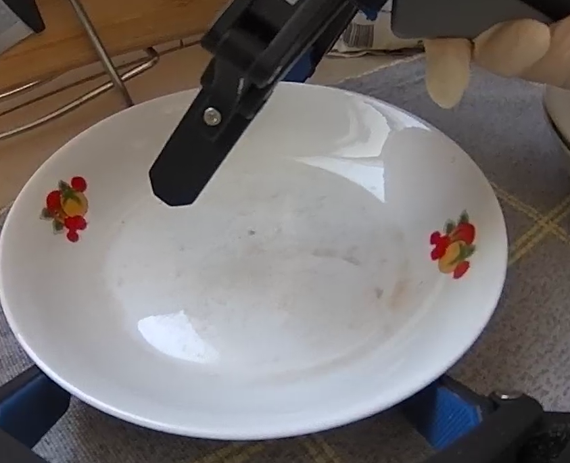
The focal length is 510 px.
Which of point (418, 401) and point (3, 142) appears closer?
point (418, 401)

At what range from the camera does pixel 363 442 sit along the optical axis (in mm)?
140

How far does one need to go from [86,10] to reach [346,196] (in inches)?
6.06

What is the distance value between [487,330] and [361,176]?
0.080 metres

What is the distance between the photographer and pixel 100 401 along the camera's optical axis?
0.105 metres

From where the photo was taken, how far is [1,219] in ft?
0.701

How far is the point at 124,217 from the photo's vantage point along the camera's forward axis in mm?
195

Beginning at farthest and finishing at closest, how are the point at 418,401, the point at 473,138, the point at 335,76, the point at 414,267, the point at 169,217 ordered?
the point at 335,76, the point at 473,138, the point at 169,217, the point at 414,267, the point at 418,401

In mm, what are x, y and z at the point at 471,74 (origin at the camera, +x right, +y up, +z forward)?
(132, 109, 324)

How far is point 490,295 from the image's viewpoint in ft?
0.431

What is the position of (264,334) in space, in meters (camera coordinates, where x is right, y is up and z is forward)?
(-0.006, -0.034, 0.162)

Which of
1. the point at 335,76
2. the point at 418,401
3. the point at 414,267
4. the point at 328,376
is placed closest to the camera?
the point at 418,401

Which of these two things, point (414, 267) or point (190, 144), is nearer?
point (190, 144)

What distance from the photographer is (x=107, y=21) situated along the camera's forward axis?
0.224m

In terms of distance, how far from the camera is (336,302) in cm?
17.1

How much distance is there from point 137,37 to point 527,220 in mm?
207

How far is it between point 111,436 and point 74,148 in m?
0.115

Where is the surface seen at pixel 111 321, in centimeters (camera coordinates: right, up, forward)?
(-5.7, -3.0, 15.9)

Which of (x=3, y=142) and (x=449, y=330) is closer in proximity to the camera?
(x=449, y=330)

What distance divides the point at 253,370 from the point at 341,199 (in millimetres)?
83

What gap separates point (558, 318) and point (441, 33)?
11.6 cm

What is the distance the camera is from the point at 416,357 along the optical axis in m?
0.134

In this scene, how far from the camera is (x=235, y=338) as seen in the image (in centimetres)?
16.1
